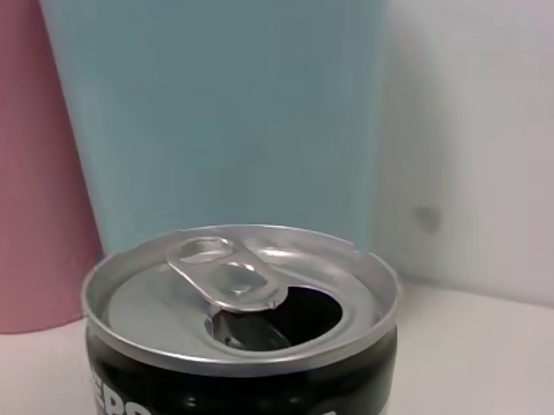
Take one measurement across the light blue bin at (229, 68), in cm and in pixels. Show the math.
Physical size ≈ 12.8 cm
Edges: (62, 81), (377, 76)
Size in pixels = sqrt((377 - 62)^2 + (81 - 76)^2) = 315 px
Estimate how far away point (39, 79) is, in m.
0.28
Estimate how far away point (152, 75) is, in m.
0.19
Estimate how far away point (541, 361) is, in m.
0.29
